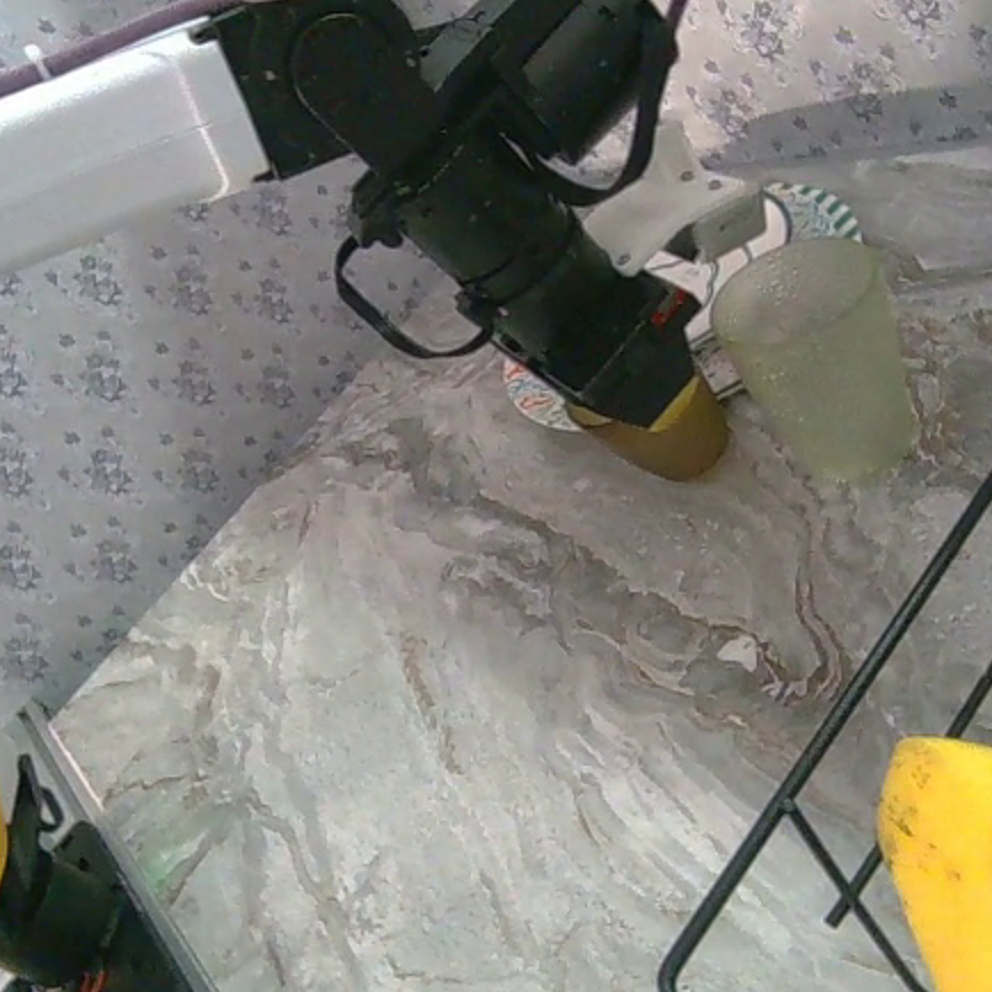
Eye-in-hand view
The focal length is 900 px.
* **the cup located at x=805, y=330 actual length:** 0.12 m
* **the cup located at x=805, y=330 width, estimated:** 0.07 m
